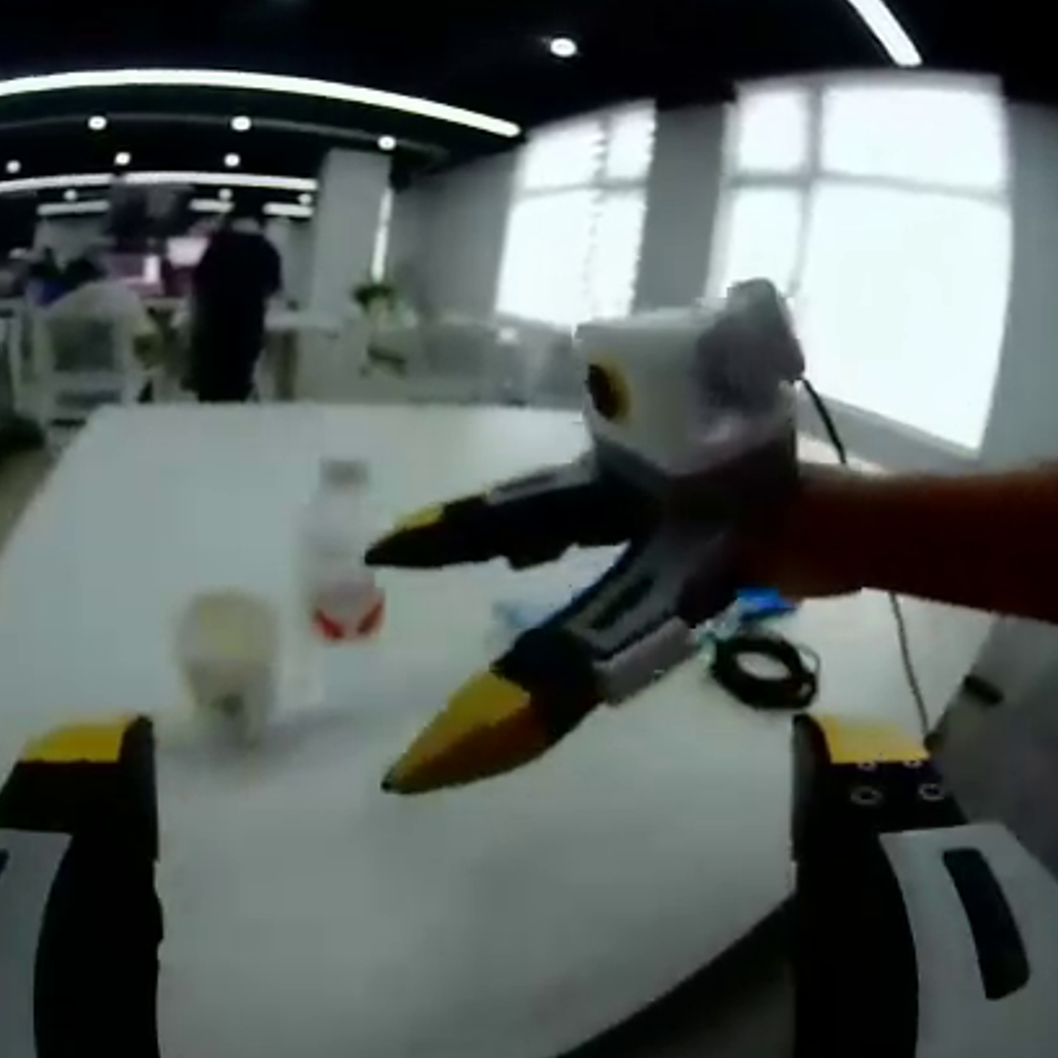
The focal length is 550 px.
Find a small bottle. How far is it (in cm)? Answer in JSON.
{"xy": [340, 588], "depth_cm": 31.4}
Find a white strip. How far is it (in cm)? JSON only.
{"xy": [140, 78], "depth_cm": 268.5}
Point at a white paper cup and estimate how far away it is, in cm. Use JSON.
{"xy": [231, 627], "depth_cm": 29.0}
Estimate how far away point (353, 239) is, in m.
5.462
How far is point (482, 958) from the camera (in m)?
0.191
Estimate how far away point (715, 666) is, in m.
0.436
